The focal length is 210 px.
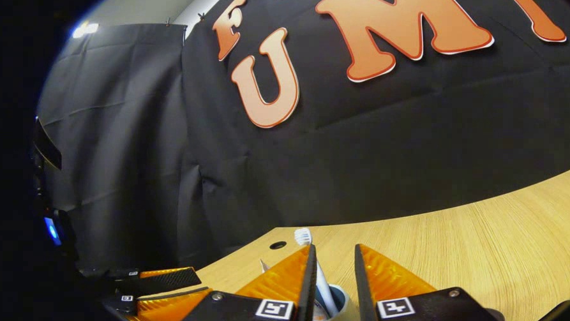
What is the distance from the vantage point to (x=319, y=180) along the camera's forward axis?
0.598m

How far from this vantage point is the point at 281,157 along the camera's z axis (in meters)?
0.674

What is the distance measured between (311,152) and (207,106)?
577 millimetres

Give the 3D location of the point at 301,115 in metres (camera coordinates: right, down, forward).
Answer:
(0.045, -0.148, 0.576)

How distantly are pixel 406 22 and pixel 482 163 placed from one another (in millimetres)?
419

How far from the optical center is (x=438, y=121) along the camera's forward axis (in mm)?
346

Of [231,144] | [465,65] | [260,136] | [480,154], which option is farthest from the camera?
[231,144]

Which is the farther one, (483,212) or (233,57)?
(233,57)

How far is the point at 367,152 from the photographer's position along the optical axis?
47.8 cm

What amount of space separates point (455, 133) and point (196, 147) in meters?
0.968

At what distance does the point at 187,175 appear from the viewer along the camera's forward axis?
878 millimetres

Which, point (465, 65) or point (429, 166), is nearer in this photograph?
point (465, 65)

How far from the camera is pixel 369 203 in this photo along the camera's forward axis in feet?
1.696

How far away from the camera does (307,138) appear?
22.99 inches

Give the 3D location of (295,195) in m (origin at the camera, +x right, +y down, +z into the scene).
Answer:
(0.034, 0.134, 0.679)

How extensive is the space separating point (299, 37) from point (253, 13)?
1.123ft

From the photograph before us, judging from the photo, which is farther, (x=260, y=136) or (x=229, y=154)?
(x=229, y=154)

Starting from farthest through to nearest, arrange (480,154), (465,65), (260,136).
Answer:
1. (260,136)
2. (480,154)
3. (465,65)

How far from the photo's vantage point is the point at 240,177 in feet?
2.721

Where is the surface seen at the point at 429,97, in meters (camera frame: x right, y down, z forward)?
(0.306, -0.158, 0.342)

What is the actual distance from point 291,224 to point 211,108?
654mm

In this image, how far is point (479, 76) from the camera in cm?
24.7

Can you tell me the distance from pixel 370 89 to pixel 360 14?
0.240 meters
